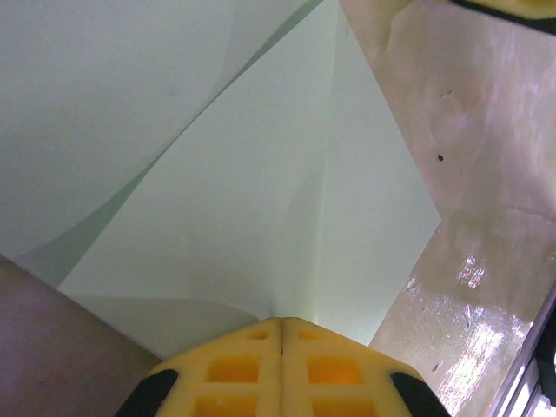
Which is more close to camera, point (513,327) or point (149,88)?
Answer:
It's point (149,88).
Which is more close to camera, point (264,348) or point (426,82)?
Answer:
It's point (264,348).
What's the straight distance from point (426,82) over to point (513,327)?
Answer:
Close to 17.0 centimeters.
